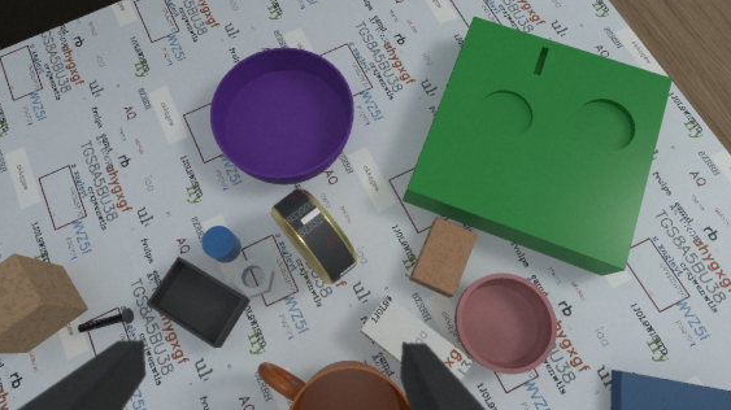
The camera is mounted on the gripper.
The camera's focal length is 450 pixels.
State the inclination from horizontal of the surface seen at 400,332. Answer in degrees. 0 deg
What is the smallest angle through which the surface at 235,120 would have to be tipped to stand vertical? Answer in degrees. 90 deg
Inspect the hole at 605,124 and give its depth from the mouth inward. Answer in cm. 0.6 centimeters
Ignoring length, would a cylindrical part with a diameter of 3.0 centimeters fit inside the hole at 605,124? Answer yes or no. yes
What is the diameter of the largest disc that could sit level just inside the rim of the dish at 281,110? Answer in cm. 13.5 centimeters
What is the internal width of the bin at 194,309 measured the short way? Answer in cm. 4.5 centimeters
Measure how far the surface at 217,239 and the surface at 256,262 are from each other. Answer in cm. 4.1 centimeters
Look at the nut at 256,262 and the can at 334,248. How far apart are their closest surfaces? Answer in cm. 2.9 centimeters
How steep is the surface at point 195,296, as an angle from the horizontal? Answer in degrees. 0 deg
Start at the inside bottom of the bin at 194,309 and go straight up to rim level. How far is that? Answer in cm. 2.0 centimeters
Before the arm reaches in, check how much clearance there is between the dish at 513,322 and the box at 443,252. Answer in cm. 0.5 centimeters
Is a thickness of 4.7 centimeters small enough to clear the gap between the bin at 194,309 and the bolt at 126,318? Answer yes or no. no
